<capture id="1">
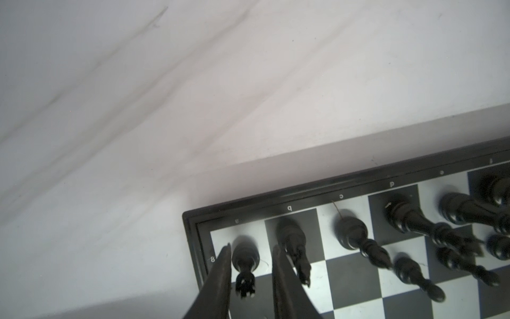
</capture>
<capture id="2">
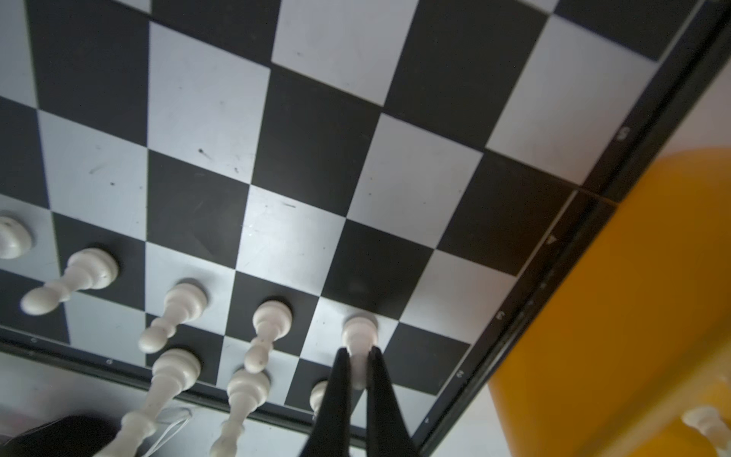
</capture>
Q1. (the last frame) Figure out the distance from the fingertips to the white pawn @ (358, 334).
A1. 1.1 centimetres

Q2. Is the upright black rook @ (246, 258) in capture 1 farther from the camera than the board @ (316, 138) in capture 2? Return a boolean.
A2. true

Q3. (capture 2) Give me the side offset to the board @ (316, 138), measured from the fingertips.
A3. 1.2 centimetres left

